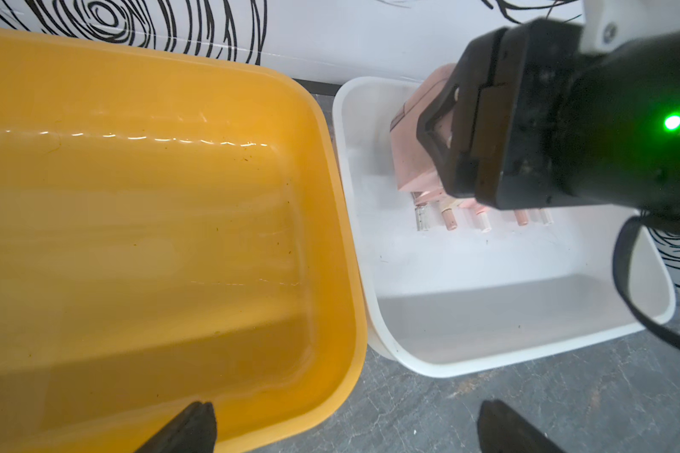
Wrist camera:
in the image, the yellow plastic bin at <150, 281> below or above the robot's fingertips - Above
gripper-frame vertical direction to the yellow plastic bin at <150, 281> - Down
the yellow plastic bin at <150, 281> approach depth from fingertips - 12.0 cm
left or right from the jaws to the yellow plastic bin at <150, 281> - Left
